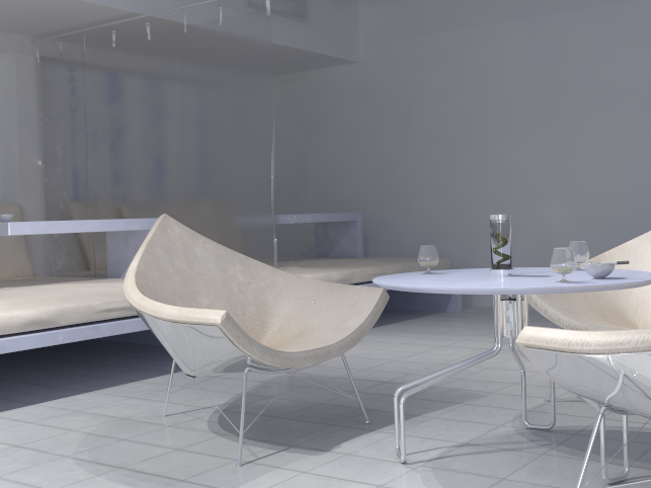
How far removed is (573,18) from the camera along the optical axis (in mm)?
6460

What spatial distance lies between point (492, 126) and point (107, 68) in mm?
2946

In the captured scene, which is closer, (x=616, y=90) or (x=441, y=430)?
(x=441, y=430)

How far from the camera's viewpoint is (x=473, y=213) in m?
6.96

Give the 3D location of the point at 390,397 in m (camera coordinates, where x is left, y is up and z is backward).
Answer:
(-0.26, -0.61, -3.62)

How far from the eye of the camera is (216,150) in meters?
5.03

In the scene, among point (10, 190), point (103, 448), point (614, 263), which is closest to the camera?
point (614, 263)

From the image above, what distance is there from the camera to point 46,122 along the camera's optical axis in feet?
19.2

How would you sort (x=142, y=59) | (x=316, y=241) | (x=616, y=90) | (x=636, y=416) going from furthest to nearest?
(x=316, y=241)
(x=616, y=90)
(x=142, y=59)
(x=636, y=416)

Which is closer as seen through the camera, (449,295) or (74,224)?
(74,224)

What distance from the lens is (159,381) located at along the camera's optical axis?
4.09 meters

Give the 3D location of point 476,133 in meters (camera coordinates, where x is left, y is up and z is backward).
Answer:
(-1.15, 0.85, -6.92)

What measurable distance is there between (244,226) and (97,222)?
798mm

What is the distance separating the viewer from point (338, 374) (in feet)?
13.7

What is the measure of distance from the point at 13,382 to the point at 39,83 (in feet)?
8.17

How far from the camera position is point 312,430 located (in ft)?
10.1

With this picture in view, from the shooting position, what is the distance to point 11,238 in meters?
5.61

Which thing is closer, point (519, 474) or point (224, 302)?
point (519, 474)

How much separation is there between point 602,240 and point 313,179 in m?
2.52

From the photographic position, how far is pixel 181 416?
3348mm

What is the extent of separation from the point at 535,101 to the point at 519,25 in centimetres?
58

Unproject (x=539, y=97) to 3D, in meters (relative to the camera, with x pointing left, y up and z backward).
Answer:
(-1.56, 1.07, -6.63)

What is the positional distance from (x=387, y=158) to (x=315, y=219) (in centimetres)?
115
